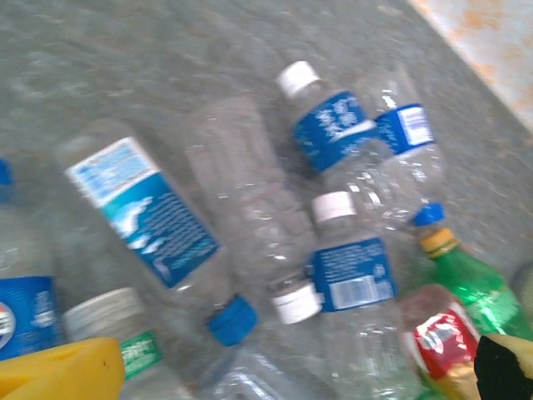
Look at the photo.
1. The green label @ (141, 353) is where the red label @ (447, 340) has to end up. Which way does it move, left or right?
Left.
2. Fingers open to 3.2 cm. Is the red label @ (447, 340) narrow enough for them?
No.
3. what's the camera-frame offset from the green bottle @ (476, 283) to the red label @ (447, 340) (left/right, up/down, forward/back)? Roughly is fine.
Left 4 cm / down 4 cm / back 4 cm.
